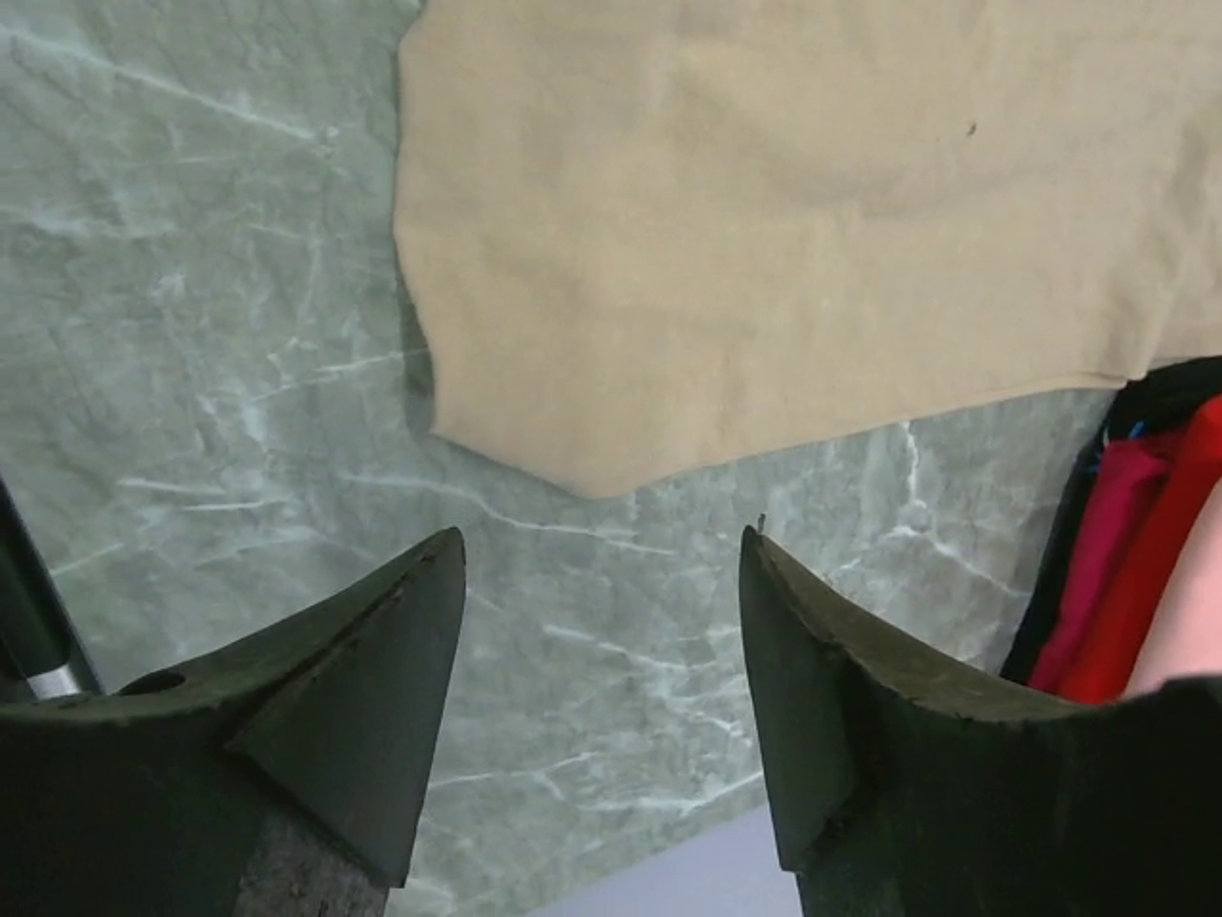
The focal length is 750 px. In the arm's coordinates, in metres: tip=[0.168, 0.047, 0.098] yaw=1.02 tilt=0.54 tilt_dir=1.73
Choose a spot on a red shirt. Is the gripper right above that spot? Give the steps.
Red shirt: pixel (1146, 554)
Where the gripper would land: (479, 367)
Offset right in the picture ≈ 0.313 m
Offset up in the picture ≈ -0.143 m
Picture right, in the arm's axes = (cos(yaw), sin(yaw)) = (cos(1.02), sin(1.02)) = (0.523, 0.852)
Picture up, in the arm's axes = (-sin(yaw), cos(yaw)) = (-0.852, 0.523)
Move = offset right × picture right + offset up × picture up = 0.313 × (0.523, 0.852) + (-0.143) × (-0.852, 0.523) = (0.286, 0.192) m
Goal = tip + move = (0.168, 0.047) + (0.286, 0.192) = (0.454, 0.239) m
Distance to move = √(0.286² + 0.192²) = 0.344 m
Lined up (within 0.02 m)? 0.344 ≥ 0.02, so no
